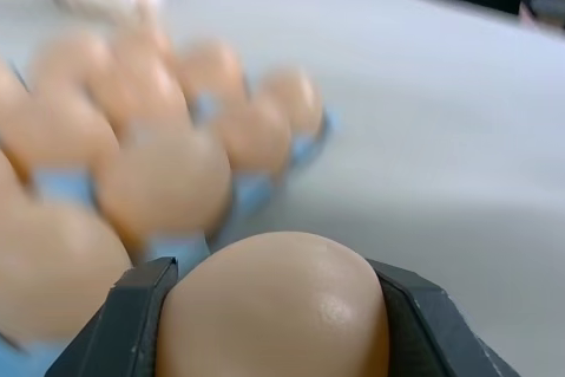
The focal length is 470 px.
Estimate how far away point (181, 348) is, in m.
0.076
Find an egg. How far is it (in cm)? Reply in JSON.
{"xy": [273, 343], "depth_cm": 7.4}
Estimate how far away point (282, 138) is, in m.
0.184
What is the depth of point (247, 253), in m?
0.084
